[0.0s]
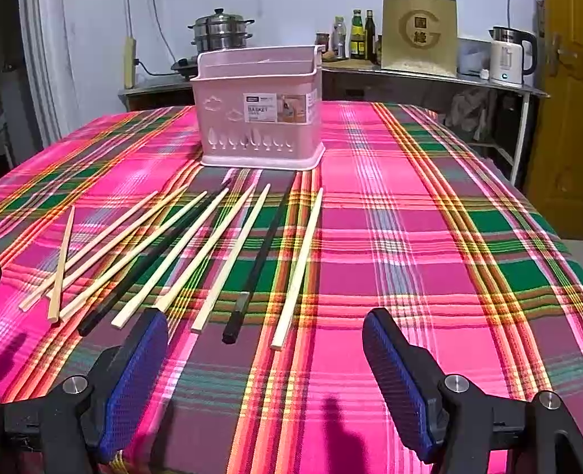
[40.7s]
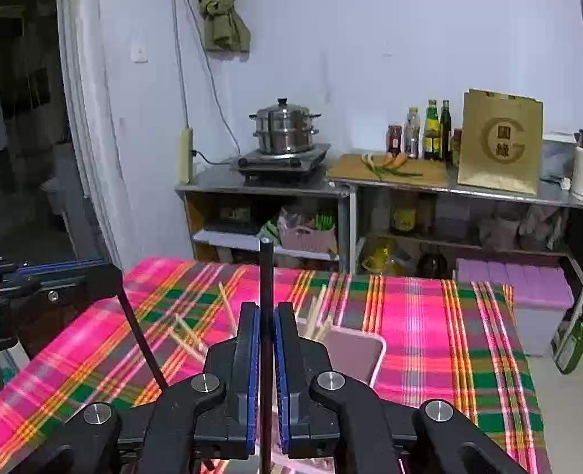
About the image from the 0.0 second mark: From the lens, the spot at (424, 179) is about 36.1 centimetres away.
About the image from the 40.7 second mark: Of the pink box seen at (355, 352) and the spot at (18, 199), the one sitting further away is the spot at (18, 199).
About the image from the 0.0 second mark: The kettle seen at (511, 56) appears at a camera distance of 100.9 centimetres.
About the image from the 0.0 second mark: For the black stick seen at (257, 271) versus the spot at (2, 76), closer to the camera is the black stick seen at (257, 271).
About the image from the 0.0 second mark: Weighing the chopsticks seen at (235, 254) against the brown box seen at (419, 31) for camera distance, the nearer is the chopsticks.
